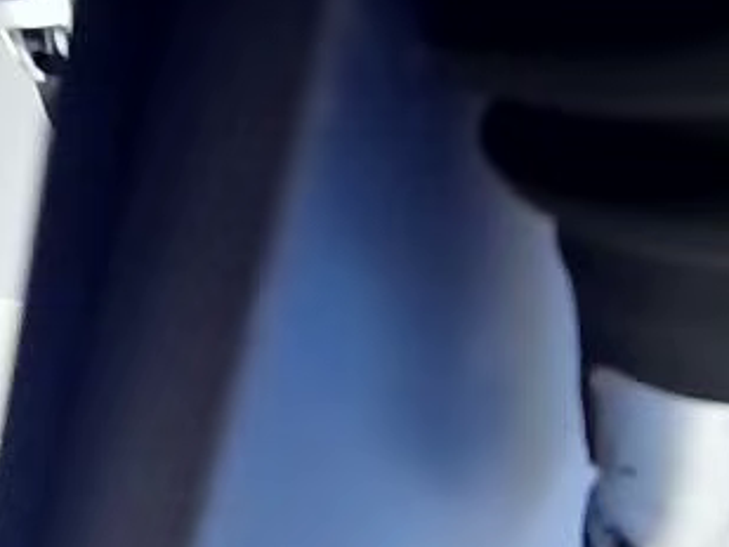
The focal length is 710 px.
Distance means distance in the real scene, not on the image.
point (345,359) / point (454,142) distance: 2.5 centimeters.
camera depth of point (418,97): 7.1 centimeters.
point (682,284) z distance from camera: 6.0 centimeters.
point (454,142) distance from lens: 7.5 centimeters.
